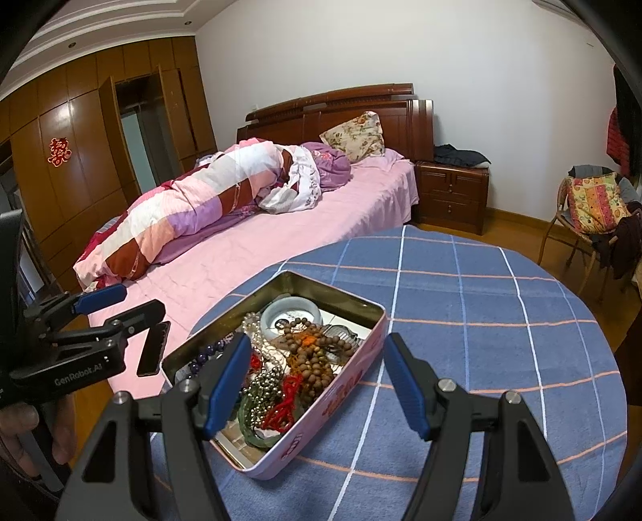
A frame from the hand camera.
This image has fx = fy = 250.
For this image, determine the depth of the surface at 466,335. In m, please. The camera is 0.232 m from the surface at 466,335.
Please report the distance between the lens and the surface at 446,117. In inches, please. Around 54.7 in.
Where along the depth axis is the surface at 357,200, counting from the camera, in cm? About 103.5 cm.
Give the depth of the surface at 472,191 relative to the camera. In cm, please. I'd estimate 130.7 cm.
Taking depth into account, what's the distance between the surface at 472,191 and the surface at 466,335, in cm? About 151.6 cm.
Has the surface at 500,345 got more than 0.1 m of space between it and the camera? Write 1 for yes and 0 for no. 1
